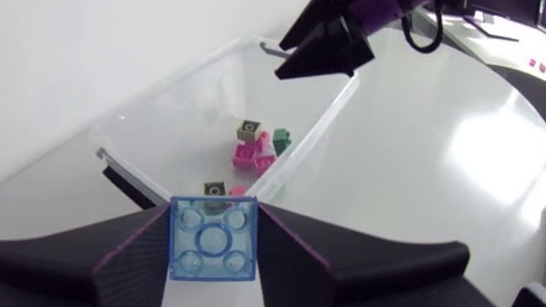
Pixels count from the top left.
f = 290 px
Which is the more distant of the container at (159, 127) and point (459, 163)?
a) point (459, 163)
b) the container at (159, 127)
Answer:
a)
Which is the more distant of point (97, 117) and point (35, 36)?
a) point (97, 117)
b) point (35, 36)
Answer:
a)
Which is the more distant of point (44, 172) and point (207, 61)?
a) point (207, 61)
b) point (44, 172)
Answer:
b)
Which is the more distant of point (158, 175) and point (202, 13)?
a) point (158, 175)
b) point (202, 13)
Answer:
b)
